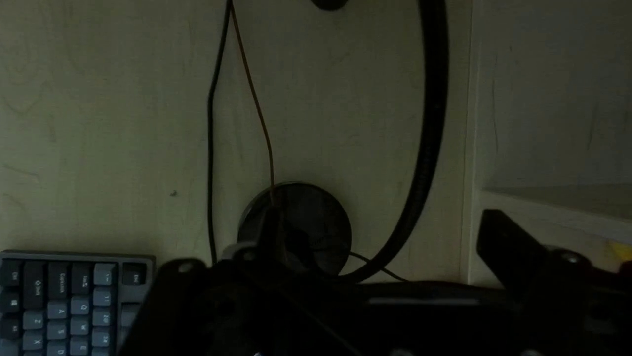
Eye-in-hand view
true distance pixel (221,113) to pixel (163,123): 6 cm
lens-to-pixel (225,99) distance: 36 cm
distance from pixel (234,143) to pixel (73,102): 15 cm
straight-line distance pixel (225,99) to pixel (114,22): 12 cm
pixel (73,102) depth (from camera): 33 cm
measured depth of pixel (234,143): 36 cm
